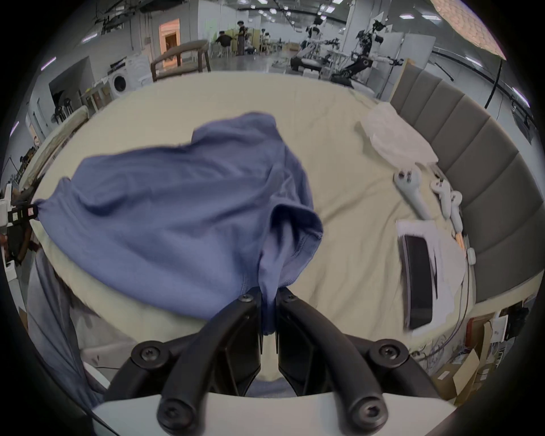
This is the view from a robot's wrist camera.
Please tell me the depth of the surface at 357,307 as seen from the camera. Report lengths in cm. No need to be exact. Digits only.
17

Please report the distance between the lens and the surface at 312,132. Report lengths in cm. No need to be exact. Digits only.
34

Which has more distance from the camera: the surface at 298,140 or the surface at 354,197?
surface at 298,140

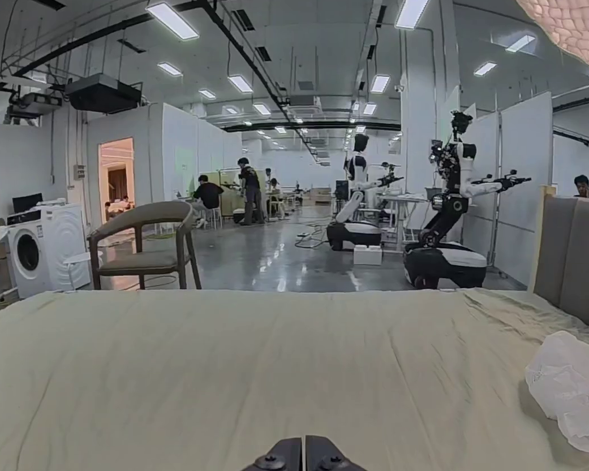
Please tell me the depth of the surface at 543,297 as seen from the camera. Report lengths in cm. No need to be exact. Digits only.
85

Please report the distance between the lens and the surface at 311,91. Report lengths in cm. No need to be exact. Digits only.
811

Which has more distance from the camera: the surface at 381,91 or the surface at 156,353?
surface at 381,91

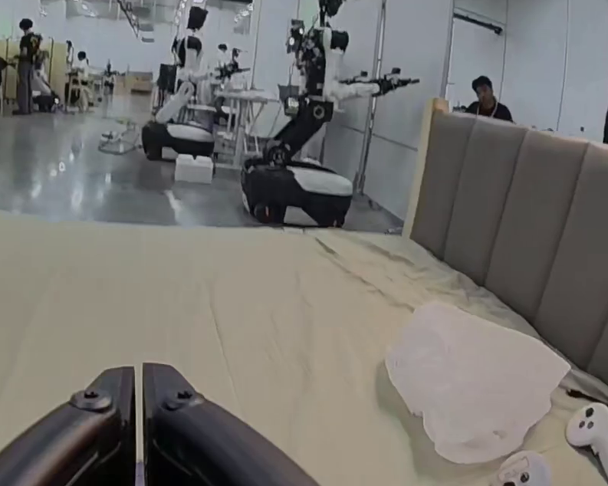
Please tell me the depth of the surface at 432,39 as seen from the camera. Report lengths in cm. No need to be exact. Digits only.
268

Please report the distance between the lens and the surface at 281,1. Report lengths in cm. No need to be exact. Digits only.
556

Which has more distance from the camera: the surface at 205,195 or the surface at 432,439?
surface at 205,195

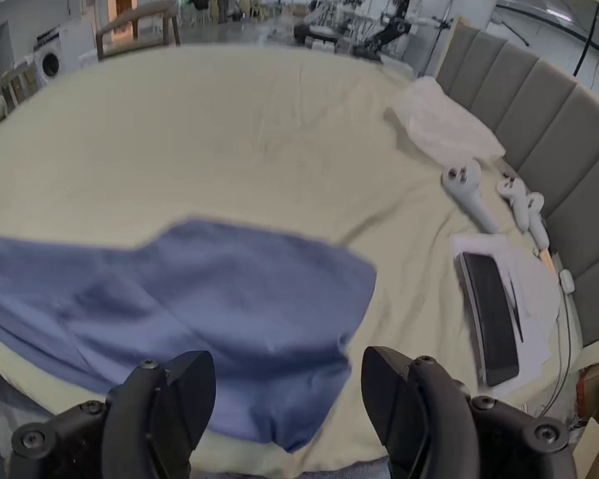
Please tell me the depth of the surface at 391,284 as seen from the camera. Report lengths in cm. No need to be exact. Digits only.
22

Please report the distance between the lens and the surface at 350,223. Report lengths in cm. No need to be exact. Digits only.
26

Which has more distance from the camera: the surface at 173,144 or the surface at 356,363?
surface at 173,144

